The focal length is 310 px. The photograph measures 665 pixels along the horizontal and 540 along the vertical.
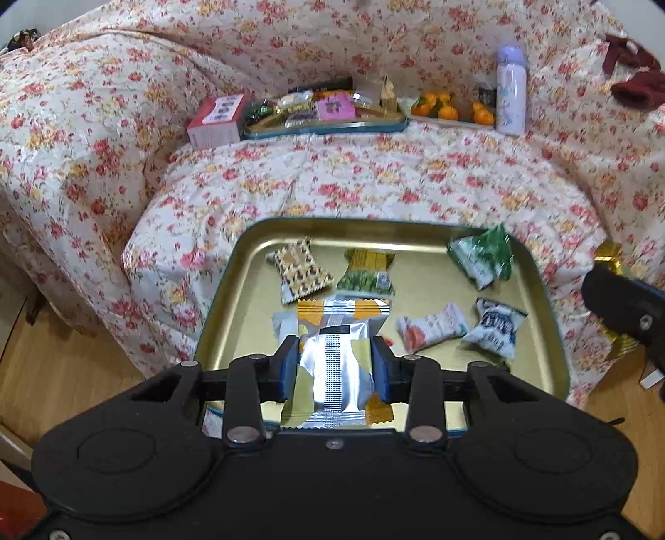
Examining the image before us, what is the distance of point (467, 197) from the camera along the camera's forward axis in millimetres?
384

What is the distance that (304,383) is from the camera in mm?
125

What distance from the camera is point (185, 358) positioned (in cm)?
38.7

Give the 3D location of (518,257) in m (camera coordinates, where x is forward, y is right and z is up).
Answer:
(0.295, 0.198, 0.015)

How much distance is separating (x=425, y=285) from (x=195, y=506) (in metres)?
0.289

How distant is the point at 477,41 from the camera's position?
461mm

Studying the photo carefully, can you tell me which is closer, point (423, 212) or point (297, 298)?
point (297, 298)

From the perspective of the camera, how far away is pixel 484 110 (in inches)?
20.31

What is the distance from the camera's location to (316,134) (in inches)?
20.04

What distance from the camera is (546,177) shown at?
0.414 meters

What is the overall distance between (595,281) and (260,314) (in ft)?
0.878

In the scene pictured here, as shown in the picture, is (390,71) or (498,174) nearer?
(498,174)

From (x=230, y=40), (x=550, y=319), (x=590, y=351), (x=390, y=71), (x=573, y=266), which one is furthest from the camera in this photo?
(x=390, y=71)

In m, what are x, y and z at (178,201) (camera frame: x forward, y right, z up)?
(0.416, -0.238, 0.105)

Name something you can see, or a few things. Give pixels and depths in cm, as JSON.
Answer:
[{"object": "gold tray", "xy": [540, 290], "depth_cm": 25.3}, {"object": "green-and-yellow packet", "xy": [366, 273], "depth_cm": 28.6}, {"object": "blue-and-white packet", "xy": [494, 326], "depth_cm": 23.3}, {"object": "flower-print sofa seat", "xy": [374, 187], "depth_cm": 41.1}, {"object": "silver snack packet", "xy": [334, 374], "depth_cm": 12.6}, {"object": "green-and-white packet", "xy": [482, 256], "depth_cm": 28.8}]

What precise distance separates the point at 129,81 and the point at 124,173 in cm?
18.4

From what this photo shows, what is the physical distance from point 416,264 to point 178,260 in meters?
0.279

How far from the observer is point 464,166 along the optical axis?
0.436m
